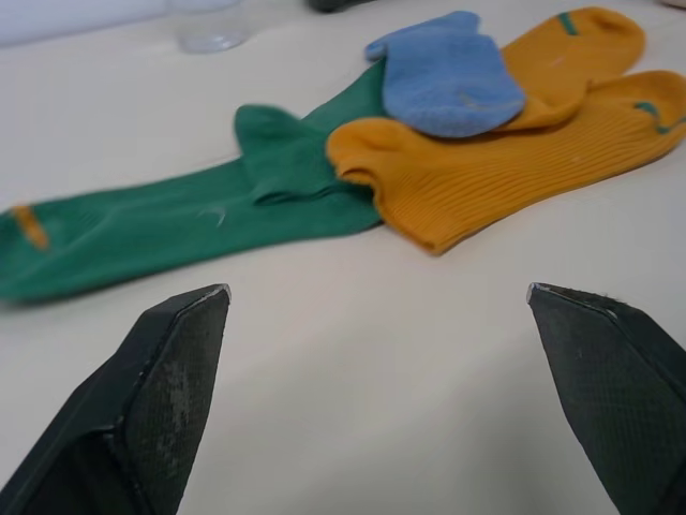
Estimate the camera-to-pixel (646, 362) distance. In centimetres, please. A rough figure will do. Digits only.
6
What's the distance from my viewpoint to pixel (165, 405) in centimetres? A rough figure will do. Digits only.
7
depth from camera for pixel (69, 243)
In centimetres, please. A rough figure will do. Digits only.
20
